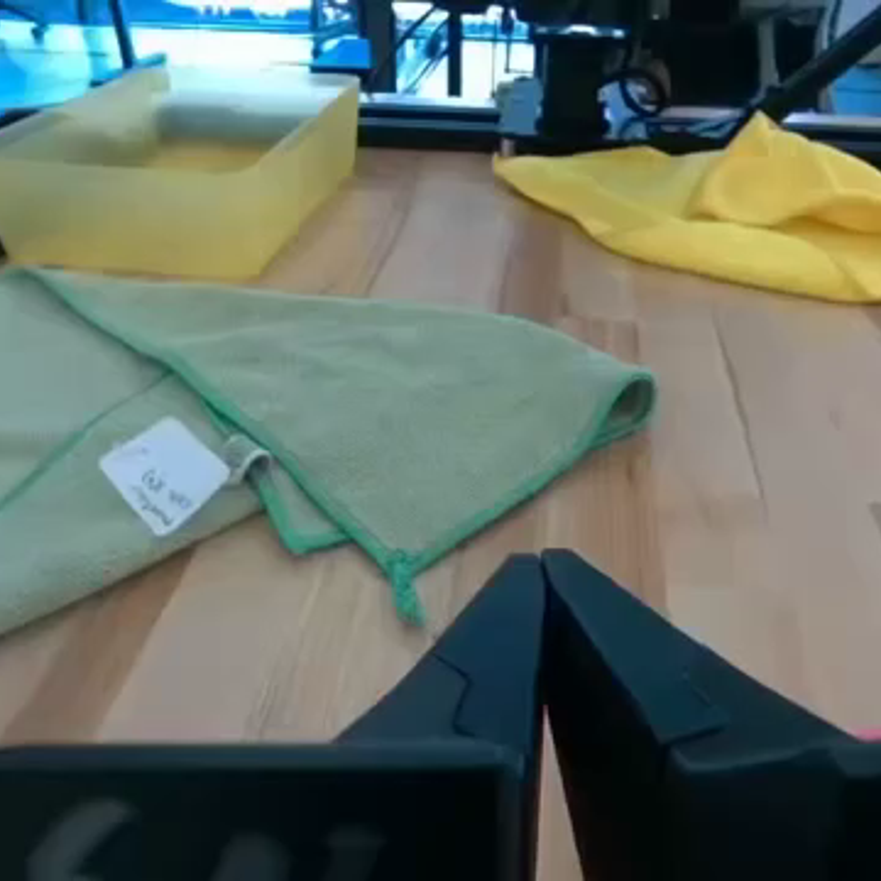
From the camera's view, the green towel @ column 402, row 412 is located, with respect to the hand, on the left.
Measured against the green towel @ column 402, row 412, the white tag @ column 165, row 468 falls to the left in the image.
